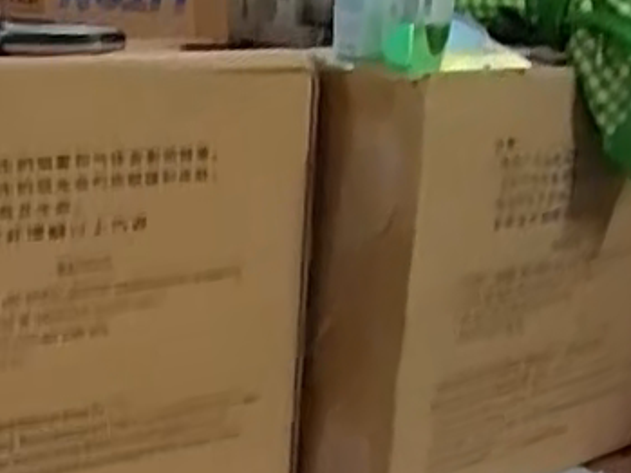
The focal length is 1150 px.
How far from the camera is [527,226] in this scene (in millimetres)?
700

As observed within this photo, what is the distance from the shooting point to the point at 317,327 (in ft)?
2.202

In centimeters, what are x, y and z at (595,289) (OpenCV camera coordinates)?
(19.1, 3.7, 80.1)

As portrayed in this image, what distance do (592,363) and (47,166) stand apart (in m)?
0.427

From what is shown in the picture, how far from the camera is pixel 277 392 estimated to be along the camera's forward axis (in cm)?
68.0

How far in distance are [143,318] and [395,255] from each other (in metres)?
0.146

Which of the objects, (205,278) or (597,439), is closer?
(205,278)

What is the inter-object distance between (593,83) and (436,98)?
0.413ft

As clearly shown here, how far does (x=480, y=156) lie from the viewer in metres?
0.649

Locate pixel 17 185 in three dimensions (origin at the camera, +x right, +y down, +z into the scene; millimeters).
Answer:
(-144, -25, 547)

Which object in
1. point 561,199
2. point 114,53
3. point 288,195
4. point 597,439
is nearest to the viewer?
point 114,53

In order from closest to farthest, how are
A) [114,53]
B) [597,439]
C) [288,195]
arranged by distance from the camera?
[114,53] < [288,195] < [597,439]

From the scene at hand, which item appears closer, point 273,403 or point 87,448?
point 87,448

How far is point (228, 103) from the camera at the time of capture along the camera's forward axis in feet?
2.023

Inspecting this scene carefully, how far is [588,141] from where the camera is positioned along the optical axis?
71.0cm

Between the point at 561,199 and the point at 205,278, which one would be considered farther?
the point at 561,199

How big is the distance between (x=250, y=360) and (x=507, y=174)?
18.3 cm

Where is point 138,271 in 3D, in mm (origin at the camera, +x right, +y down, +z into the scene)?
(-95, 19, 608)

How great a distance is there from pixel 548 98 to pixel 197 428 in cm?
27.8

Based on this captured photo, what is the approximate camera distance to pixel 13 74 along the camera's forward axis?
526 mm

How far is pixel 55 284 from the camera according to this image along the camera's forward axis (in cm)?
57.8

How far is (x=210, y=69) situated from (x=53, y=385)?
0.187 meters

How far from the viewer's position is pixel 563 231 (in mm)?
723
